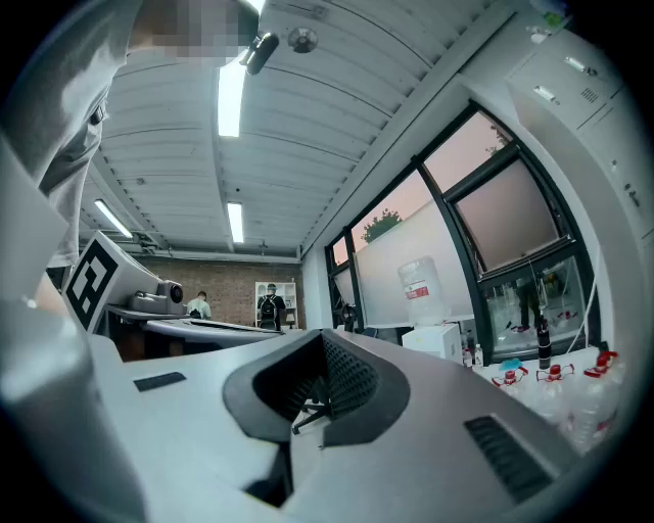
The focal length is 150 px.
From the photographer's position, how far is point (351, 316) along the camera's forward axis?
133.7cm

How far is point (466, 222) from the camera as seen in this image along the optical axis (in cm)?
112.2

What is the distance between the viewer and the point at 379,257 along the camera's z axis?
2.155m

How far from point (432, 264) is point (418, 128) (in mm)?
1425

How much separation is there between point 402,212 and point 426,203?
14.44 inches

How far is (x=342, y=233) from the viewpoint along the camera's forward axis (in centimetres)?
311.2

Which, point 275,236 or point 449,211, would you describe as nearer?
point 449,211

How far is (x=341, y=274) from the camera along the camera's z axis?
3.139 metres

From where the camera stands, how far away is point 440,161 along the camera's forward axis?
1.271m

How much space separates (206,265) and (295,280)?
7.810 ft

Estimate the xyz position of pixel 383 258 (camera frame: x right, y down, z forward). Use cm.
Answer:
(81.8, 2.9, 208.8)

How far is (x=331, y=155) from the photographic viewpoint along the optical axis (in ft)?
5.933

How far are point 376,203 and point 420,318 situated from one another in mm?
1821

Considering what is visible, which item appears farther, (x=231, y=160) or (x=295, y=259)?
(x=295, y=259)

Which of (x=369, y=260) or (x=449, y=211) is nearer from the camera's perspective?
(x=449, y=211)

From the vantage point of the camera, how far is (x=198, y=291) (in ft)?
10.153

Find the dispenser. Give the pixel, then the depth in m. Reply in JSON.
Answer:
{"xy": [441, 338], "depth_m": 0.679}

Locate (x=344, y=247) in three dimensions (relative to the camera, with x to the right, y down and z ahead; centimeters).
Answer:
(39.9, -19.0, 315.2)
